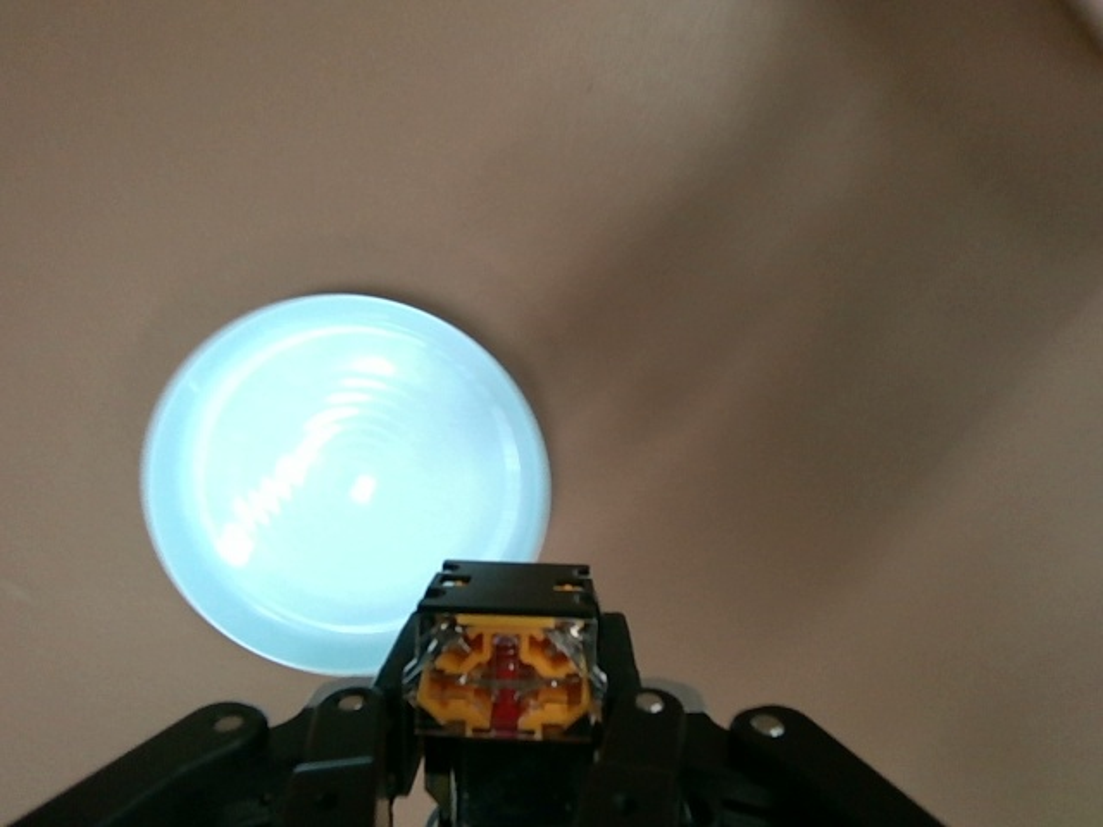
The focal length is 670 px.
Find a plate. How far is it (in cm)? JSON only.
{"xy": [342, 443], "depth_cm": 32.3}
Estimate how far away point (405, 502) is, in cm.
33.2
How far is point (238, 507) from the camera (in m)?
0.322
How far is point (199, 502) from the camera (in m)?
0.317
